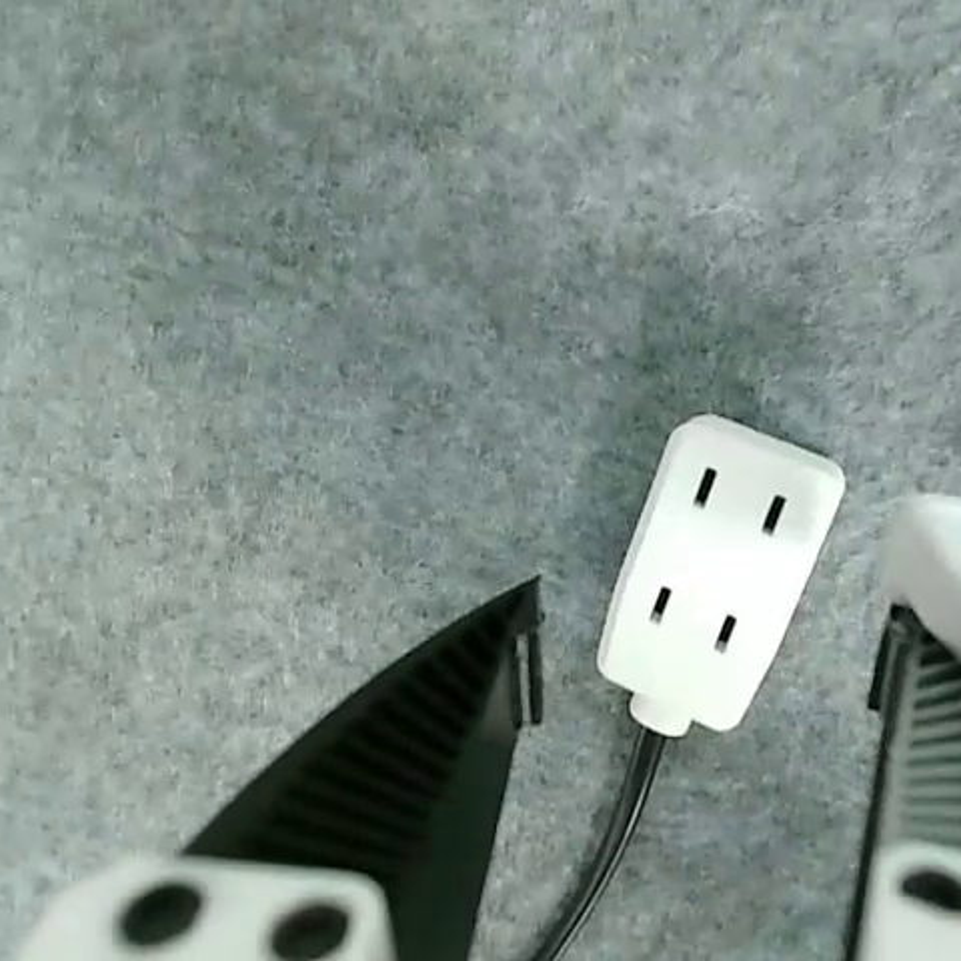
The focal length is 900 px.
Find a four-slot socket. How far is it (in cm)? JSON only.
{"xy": [723, 571], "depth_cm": 16.5}
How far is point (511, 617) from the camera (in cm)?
12.7
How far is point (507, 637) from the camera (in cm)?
12.4
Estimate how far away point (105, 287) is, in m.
0.222
